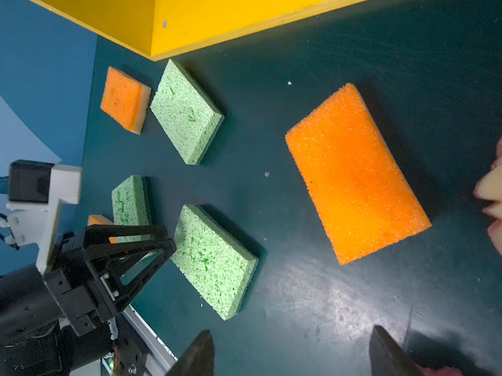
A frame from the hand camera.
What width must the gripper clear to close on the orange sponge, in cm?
6.6cm, roughly.
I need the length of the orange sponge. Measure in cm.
Approximately 11.4cm.
